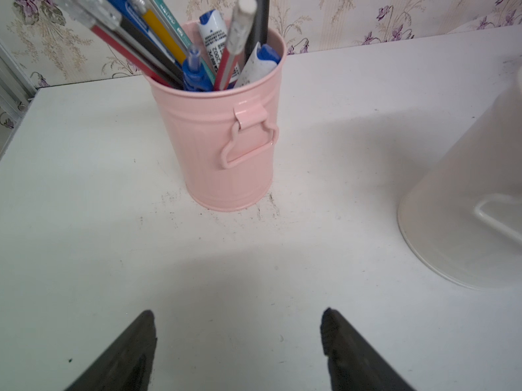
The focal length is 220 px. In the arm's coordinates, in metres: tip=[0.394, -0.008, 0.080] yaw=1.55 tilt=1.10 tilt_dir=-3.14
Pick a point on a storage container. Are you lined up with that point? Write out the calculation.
Storage container: pixel (493, 192)
Going straight down, the gripper lands at: (248, 339)
Offset right in the picture ≈ 0.131 m
Offset up in the picture ≈ 0.055 m
Picture right, in the arm's axes = (cos(yaw), sin(yaw)) = (cos(1.55), sin(1.55)) = (0.021, 1.000)
Picture up, in the arm's axes = (-sin(yaw), cos(yaw)) = (-1.000, 0.021)
Move = offset right × picture right + offset up × picture up = 0.131 × (0.021, 1.000) + 0.055 × (-1.000, 0.021) = (-0.052, 0.132) m
Goal = tip + move = (0.394, -0.008) + (-0.052, 0.132) = (0.342, 0.124) m
Distance to move = √((-0.052)² + 0.132²) = 0.142 m
Lined up (within 0.02 m)? 0.142 ≥ 0.02, so no
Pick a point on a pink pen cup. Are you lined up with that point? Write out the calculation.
Pink pen cup: pixel (222, 144)
Going straight down, the gripper lands at: (248, 339)
Offset right in the picture ≈ -0.013 m
Offset up in the picture ≈ 0.092 m
Picture right, in the arm's axes = (cos(yaw), sin(yaw)) = (cos(1.55), sin(1.55)) = (0.021, 1.000)
Picture up, in the arm's axes = (-sin(yaw), cos(yaw)) = (-1.000, 0.021)
Move = offset right × picture right + offset up × picture up = -0.013 × (0.021, 1.000) + 0.092 × (-1.000, 0.021) = (-0.092, -0.011) m
Goal = tip + move = (0.394, -0.008) + (-0.092, -0.011) = (0.302, -0.019) m
Distance to move = √((-0.092)² + (-0.011)²) = 0.093 m
Lined up (within 0.02 m)? 0.093 ≥ 0.02, so no
